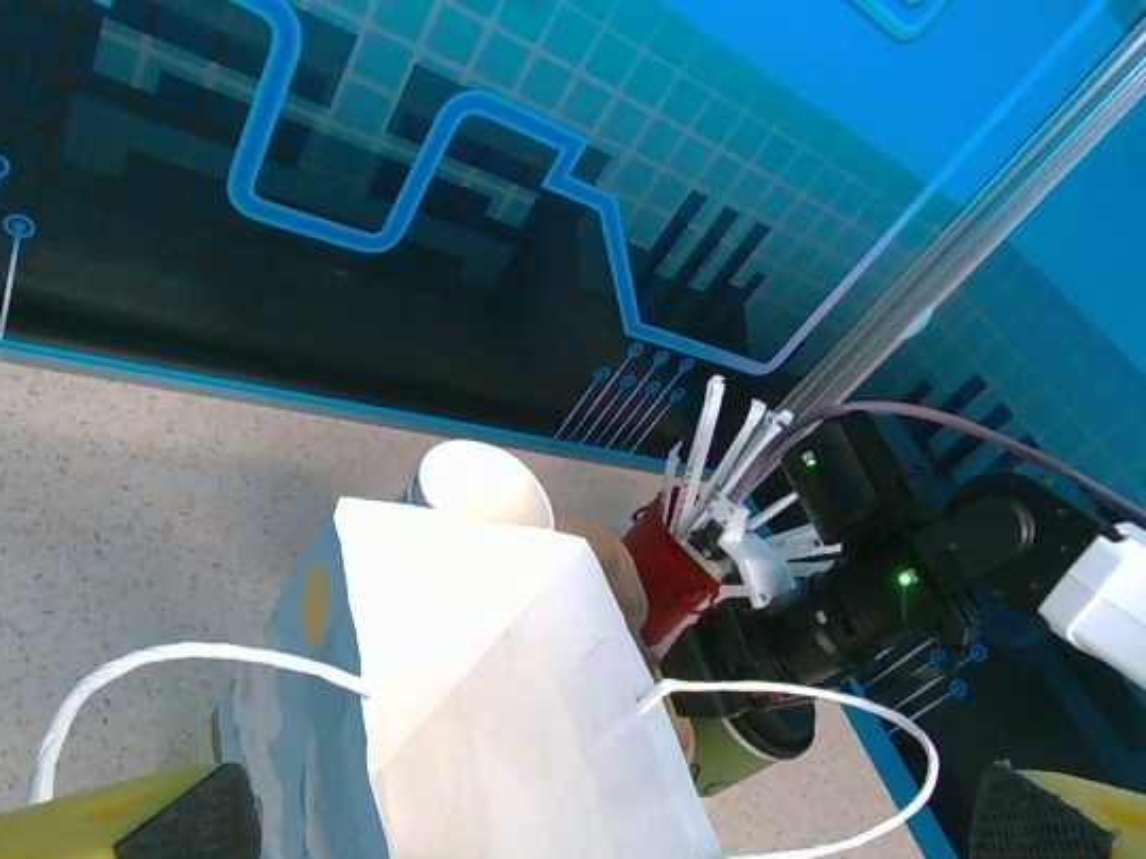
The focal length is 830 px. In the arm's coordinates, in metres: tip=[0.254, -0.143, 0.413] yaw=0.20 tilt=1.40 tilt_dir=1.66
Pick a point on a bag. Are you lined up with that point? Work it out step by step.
Bag: at (501, 773)
Going straight down, the gripper lands: below the image
Error right in the image ≈ 0.093 m
Error up in the image ≈ 0.165 m
Image right, in the arm's axes = (cos(yaw), sin(yaw)) = (cos(0.20), sin(0.20)) = (0.980, 0.199)
Image up, in the arm's axes = (-sin(yaw), cos(yaw)) = (-0.199, 0.980)
Move = error right × image right + error up × image up = 0.093 × (0.980, 0.199) + 0.165 × (-0.199, 0.980) = (0.058, 0.180) m
New position = tip + move = (0.254, -0.143) + (0.058, 0.180) = (0.312, 0.037) m
Distance to move = √(0.058² + 0.180²) = 0.189 m
Lined up (within 0.02 m)? 0.189 ≥ 0.02, so no
